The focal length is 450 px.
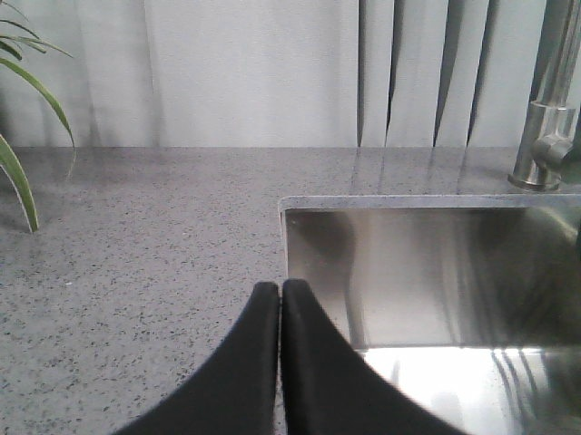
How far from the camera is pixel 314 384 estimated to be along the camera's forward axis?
70 millimetres

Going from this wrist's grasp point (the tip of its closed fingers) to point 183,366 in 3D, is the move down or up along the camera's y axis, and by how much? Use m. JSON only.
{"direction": "down", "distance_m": 0.068}

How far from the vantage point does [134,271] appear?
34.9cm

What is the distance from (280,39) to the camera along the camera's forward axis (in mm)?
599

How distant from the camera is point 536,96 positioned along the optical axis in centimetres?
51.5

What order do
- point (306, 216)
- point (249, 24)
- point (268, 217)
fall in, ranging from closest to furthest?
point (268, 217) → point (306, 216) → point (249, 24)

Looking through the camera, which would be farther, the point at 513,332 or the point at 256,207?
the point at 513,332

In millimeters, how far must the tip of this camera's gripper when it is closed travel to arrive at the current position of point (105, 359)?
188

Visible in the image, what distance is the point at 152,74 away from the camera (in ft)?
1.980

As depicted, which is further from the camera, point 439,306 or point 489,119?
point 489,119

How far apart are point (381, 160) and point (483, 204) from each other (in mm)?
148

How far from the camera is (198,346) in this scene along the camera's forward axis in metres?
0.275

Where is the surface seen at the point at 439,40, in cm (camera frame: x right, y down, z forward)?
(21.3, -21.2, 60.2)

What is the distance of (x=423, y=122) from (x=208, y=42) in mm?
324

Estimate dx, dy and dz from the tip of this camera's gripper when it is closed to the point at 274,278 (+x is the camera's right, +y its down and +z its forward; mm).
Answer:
(-5, 32, 223)

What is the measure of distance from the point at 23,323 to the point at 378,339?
1.289 ft

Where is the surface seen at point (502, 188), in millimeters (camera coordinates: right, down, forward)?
(258, -11, 522)

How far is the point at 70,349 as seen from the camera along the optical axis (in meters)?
0.271

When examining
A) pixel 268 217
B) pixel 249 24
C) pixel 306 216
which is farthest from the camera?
pixel 249 24

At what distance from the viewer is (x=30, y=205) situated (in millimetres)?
396

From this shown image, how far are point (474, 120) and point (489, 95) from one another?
40 millimetres

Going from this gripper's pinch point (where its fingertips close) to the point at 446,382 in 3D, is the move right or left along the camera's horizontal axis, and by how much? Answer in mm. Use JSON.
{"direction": "right", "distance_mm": 185}

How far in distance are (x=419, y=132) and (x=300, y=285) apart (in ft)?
1.950

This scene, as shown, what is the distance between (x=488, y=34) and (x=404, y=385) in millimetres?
460

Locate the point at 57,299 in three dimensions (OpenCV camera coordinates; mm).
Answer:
(-157, 72, 315)

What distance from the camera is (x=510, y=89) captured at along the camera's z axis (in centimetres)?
62.6

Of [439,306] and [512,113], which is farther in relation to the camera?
[512,113]
